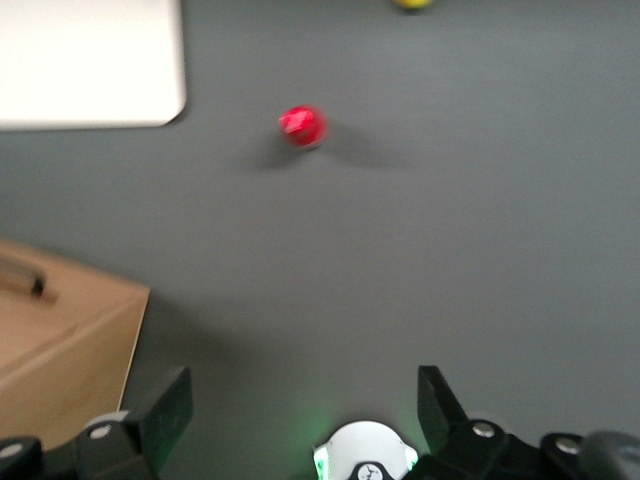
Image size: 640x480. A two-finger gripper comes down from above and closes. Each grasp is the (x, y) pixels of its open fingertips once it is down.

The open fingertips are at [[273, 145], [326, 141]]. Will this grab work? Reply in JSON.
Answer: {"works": false, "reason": "slips"}

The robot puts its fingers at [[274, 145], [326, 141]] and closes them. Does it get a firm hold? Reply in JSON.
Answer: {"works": false, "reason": "slips"}

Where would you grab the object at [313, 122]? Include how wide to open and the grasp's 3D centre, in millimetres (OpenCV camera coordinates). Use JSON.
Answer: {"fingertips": [[280, 140], [323, 113]], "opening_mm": 63, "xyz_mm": [-29, -145, 490]}

